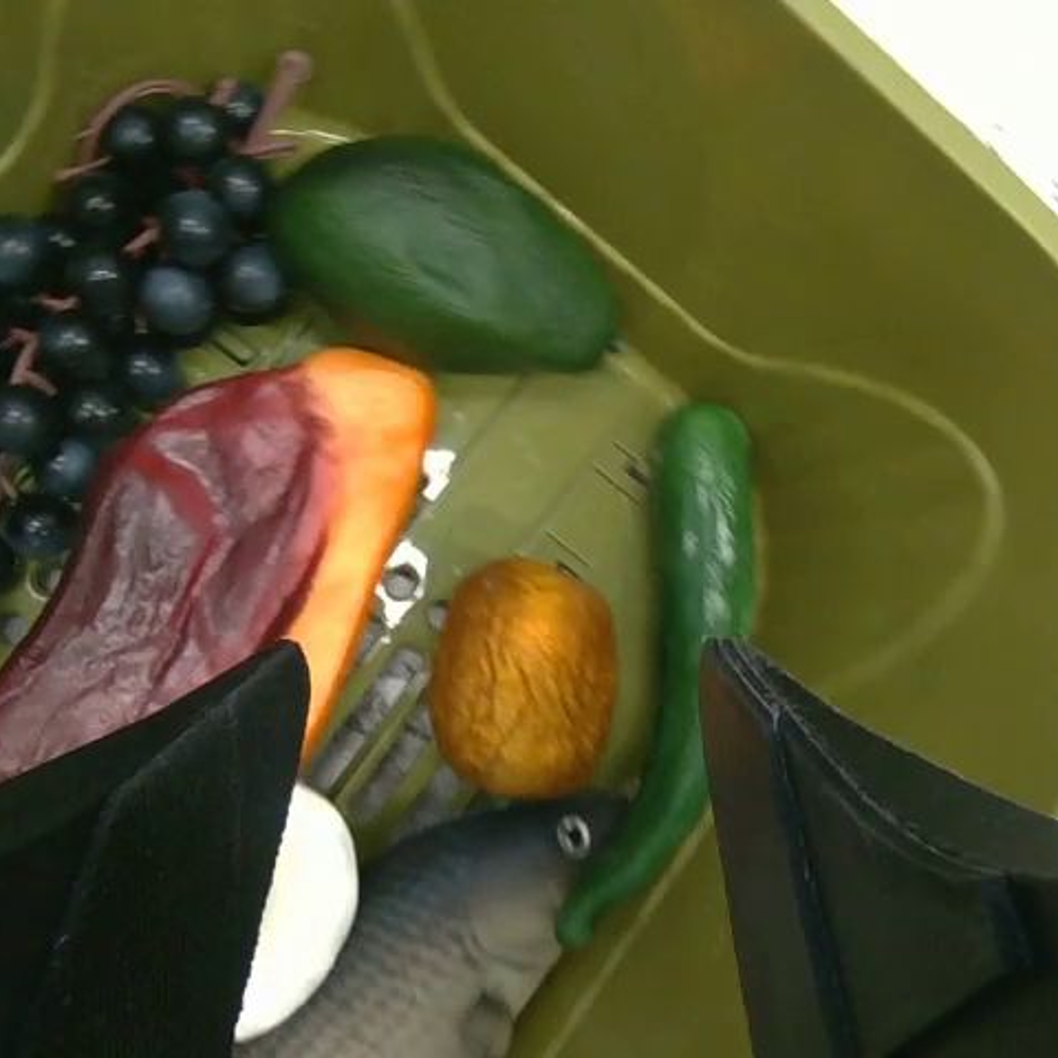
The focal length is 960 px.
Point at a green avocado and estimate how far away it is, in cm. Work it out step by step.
Location: (433, 254)
Endpoints: (307, 163), (582, 369)
Span in pixels = sqrt((582 - 307)^2 + (369 - 163)^2) = 344 px
Real span ≈ 9.0 cm
Depth = focal length * real span / span in pixels = 960 * 9.0 / 344 = 25.1 cm
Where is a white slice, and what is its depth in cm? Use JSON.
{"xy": [309, 913], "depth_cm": 23.5}
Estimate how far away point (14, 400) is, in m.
0.241
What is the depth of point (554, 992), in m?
0.262
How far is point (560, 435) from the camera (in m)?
0.306
